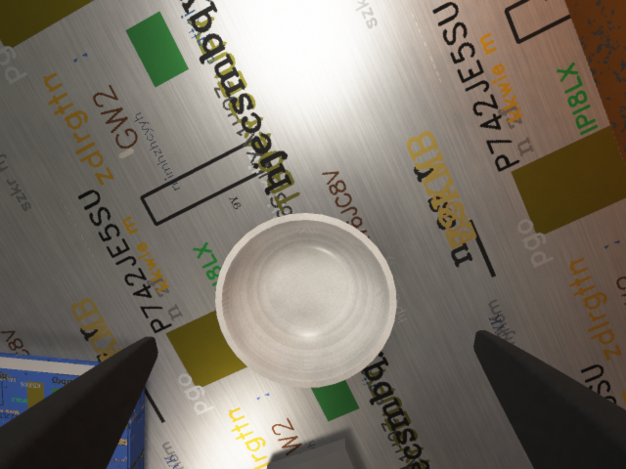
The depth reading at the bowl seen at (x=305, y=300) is 0.168 metres.
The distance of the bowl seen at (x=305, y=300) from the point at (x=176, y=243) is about 0.077 metres.
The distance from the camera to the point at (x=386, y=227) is 0.166 metres.
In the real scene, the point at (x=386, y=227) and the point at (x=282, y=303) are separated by 0.069 metres, point to point.
